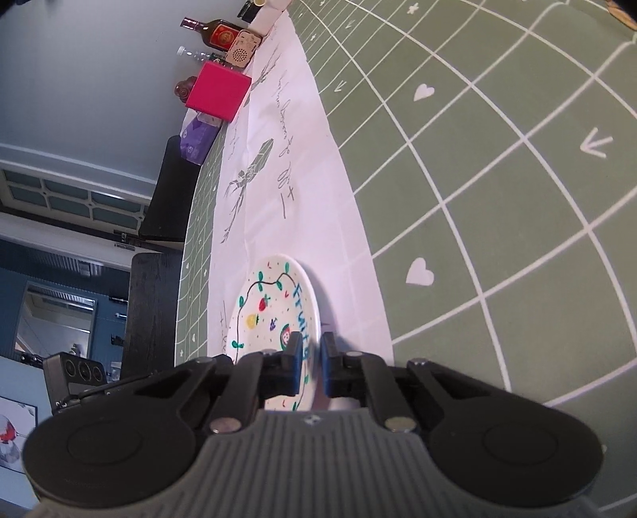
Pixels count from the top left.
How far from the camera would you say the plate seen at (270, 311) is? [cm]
22.3 cm.
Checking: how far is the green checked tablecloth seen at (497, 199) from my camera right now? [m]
0.100 m.
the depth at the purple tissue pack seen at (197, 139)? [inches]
The purple tissue pack seen at (197, 139) sits about 28.1 in away.
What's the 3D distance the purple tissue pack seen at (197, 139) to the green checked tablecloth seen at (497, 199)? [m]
The distance is about 0.792 m.
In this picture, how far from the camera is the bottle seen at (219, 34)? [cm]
Looks like 63.9 cm.
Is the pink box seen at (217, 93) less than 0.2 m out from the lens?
no
